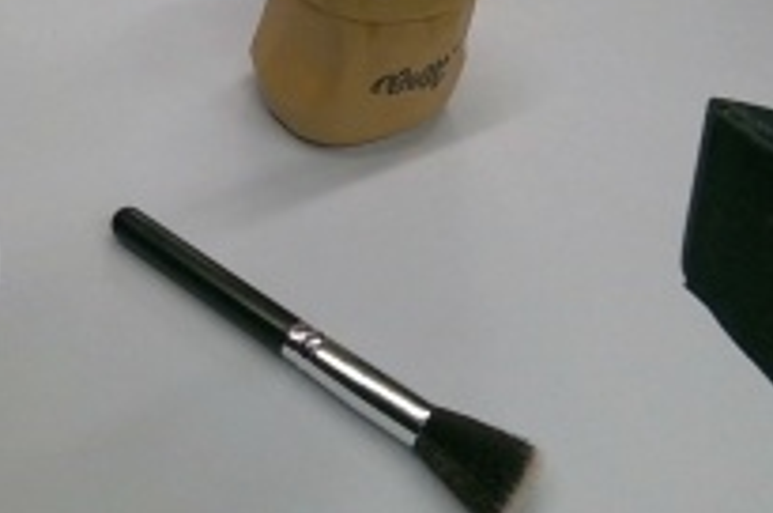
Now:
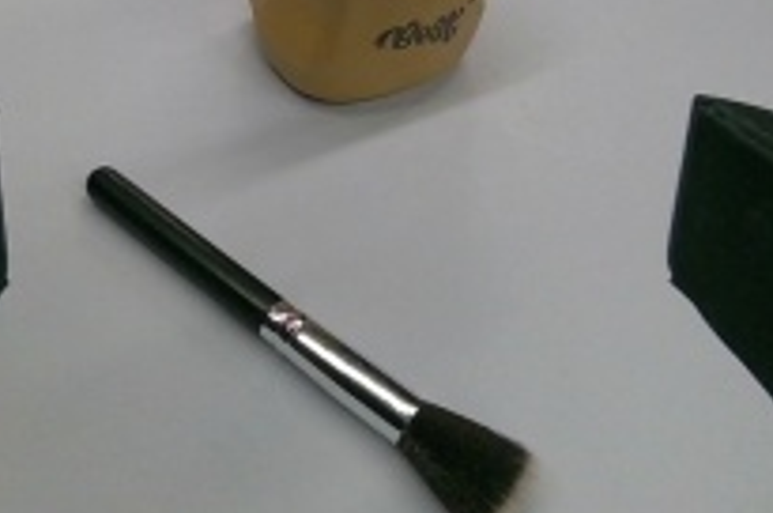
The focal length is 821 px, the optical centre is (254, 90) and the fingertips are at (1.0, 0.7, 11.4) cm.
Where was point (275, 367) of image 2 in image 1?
[294, 382]
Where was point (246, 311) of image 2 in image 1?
[268, 333]
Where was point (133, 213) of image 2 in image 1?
[158, 248]
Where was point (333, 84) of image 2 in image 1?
[334, 129]
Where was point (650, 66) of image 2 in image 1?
[621, 106]
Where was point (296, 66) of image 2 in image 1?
[297, 113]
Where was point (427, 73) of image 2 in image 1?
[418, 117]
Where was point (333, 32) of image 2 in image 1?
[333, 80]
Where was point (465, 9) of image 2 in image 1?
[450, 58]
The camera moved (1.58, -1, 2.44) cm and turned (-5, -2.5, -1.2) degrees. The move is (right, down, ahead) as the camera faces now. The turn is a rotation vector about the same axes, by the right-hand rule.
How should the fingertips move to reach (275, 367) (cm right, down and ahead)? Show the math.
Match in image 1: (294, 382)
Lens distortion: small
Without the rotation = (294, 382) rotated by (5, 2.5, 1.2) degrees = (323, 305)
Disparity in y = 305 - 367 = -62 px
Pixels from centre = 305 - 90 = 215 px
Depth = (focal length · move down - pixels from centre · move ahead) / disparity = (821 · (-1) - 215 · 2.44) / (-62) = (-821 - 524.6) / (-62) = -1345.6 / (-62) = 21.7 cm
Right of the camera = (x - centre x) · depth / focal length = (275 - 254) · 21.7 / 821 = 0.6 cm
Down from the camera = (y - centre y) · depth / focal length = (367 - 90) · 21.7 / 821 = 7.3 cm
Offset = (right, down, depth) - fingertips = (0.6, 7.3, 21.7) - (1.0, 0.7, 11.4) = (-0.4, 6.6, 10.3) cm
Would the fingertips close on that exact spot? no
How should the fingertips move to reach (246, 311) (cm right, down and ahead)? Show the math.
Match in image 1: (268, 333)
Lens distortion: small
Without the rotation = (268, 333) rotated by (5, 2.5, 1.2) degrees = (299, 258)
Disparity in x = 299 - 246 = 53 px
Pixels from centre = 299 - 254 = 45 px
Depth = (focal length · move right - pixels from centre · move ahead) / disparity = (821 · 1.58 - 45 · 2.44) / 53 = (1297.18 - 109.8) / 53 = 1187.38 / 53 = 22.4 cm
Right of the camera = (x - centre x) · depth / focal length = (246 - 254) · 22.4 / 821 = -0.2 cm
Down from the camera = (y - centre y) · depth / focal length = (311 - 90) · 22.4 / 821 = 6.0 cm
Offset = (right, down, depth) - fingertips = (-0.2, 6.0, 22.4) - (1.0, 0.7, 11.4) = (-1.2, 5.3, 11.0) cm
Would the fingertips close on that exact spot? no
